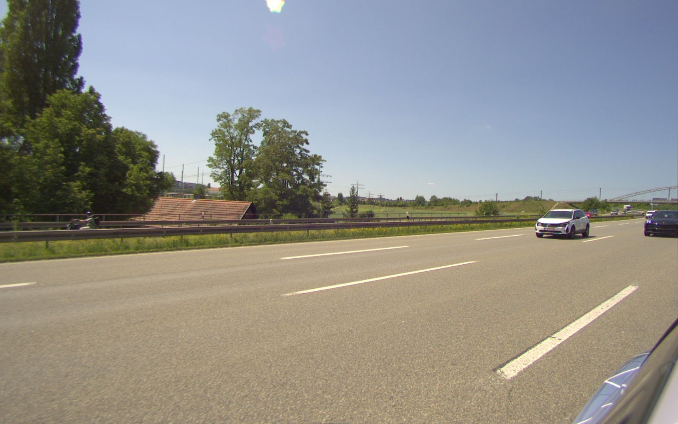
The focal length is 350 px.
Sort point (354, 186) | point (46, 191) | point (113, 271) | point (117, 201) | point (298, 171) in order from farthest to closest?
point (354, 186) > point (298, 171) > point (117, 201) > point (46, 191) > point (113, 271)

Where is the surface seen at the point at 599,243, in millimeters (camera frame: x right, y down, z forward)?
(12004, 1560, 15869)

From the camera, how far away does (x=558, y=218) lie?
19.6m

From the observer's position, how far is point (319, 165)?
40.2 meters

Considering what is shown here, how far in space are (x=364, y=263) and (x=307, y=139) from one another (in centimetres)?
3037

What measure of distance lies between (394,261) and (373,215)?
34.2 m

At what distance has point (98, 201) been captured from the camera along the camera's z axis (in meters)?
29.7

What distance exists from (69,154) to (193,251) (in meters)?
24.0

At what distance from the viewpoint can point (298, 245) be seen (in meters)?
14.3

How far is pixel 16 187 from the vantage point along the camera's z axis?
998 inches

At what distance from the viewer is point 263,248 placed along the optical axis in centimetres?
1305

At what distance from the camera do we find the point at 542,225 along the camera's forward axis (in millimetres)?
20033

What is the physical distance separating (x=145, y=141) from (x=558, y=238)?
45661 mm

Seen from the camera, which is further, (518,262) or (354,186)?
(354,186)

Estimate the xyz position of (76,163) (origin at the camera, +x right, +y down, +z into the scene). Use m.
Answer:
(-20.96, -3.47, 28.49)

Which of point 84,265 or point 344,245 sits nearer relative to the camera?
point 84,265

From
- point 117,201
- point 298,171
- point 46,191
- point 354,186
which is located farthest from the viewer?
point 354,186

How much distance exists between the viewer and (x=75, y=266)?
29.5 ft

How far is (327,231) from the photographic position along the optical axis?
18.1 metres

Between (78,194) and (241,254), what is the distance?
2188 cm

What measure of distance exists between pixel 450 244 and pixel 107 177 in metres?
28.9

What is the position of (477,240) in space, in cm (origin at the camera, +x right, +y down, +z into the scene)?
(701, 153, 1711)

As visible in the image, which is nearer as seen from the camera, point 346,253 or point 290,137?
point 346,253
